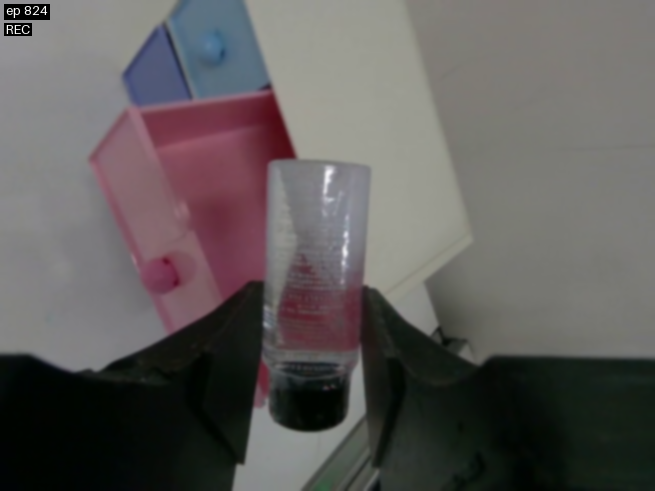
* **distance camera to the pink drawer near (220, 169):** 27.4 centimetres
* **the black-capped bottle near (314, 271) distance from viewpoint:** 12.0 centimetres
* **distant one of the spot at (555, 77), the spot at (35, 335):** The spot at (555, 77)
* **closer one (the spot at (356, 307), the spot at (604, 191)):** The spot at (356, 307)
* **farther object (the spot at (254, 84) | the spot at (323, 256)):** The spot at (254, 84)
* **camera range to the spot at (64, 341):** 27.0 centimetres
